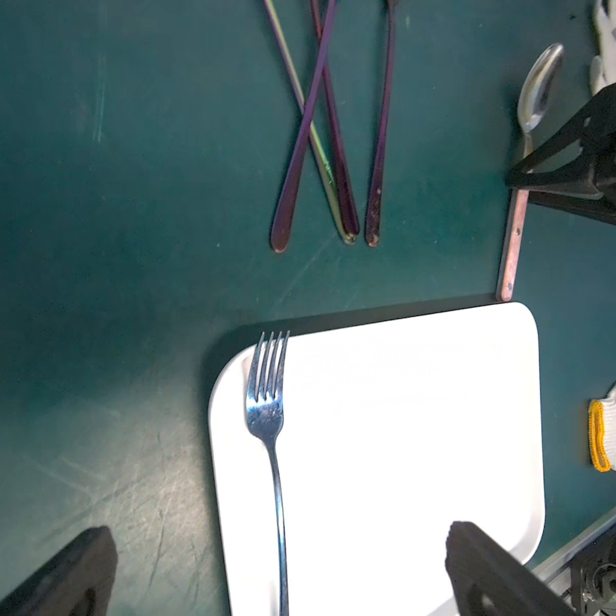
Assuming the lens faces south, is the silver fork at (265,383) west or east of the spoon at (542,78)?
east
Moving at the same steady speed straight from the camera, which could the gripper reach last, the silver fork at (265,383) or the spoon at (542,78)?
the spoon
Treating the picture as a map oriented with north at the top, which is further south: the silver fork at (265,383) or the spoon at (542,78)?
the silver fork
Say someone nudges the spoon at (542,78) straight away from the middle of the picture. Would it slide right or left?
right
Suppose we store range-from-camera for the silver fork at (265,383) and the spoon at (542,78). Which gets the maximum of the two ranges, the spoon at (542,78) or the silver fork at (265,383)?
the spoon
